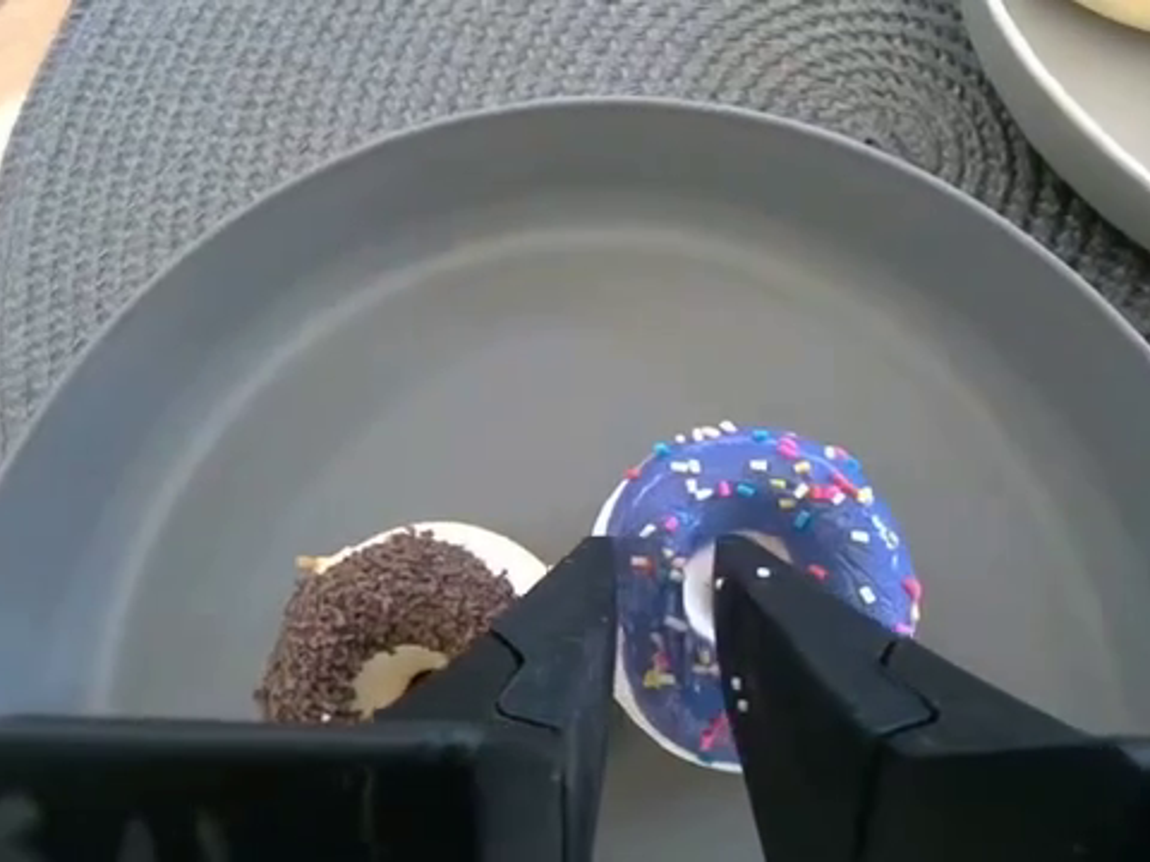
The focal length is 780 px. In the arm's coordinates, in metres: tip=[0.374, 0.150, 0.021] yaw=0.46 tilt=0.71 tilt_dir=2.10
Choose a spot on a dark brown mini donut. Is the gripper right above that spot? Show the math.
Dark brown mini donut: pixel (374, 616)
Spot straight below the gripper: (643, 575)
Error right in the picture ~ -0.038 m
Error up in the picture ~ -0.006 m
Picture right, in the arm's axes = (cos(yaw), sin(yaw)) = (cos(0.46), sin(0.46)) = (0.896, 0.444)
Picture up, in the arm's axes = (-sin(yaw), cos(yaw)) = (-0.444, 0.896)
Move = error right * picture right + error up * picture up = -0.038 * (0.896, 0.444) + (-0.006) * (-0.444, 0.896) = (-0.031, -0.022) m
New position = tip + move = (0.374, 0.150) + (-0.031, -0.022) = (0.343, 0.128) m
Distance to move = sqrt((-0.031)**2 + (-0.022)**2) = 0.038 m
Lined up (within 0.02 m)? 0.038 >= 0.02, so no
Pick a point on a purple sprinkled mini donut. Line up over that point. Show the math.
Purple sprinkled mini donut: pixel (806, 518)
Spot straight below the gripper: (643, 575)
Error right in the picture ~ 0.022 m
Error up in the picture ~ 0.007 m
Picture right, in the arm's axes = (cos(yaw), sin(yaw)) = (cos(0.46), sin(0.46)) = (0.896, 0.444)
Picture up, in the arm's axes = (-sin(yaw), cos(yaw)) = (-0.444, 0.896)
Move = error right * picture right + error up * picture up = 0.022 * (0.896, 0.444) + 0.007 * (-0.444, 0.896) = (0.017, 0.016) m
New position = tip + move = (0.374, 0.150) + (0.017, 0.016) = (0.391, 0.166) m
Distance to move = sqrt(0.017**2 + 0.016**2) = 0.023 m
Lined up before moving (within 0.02 m)? 0.023 >= 0.02, so no
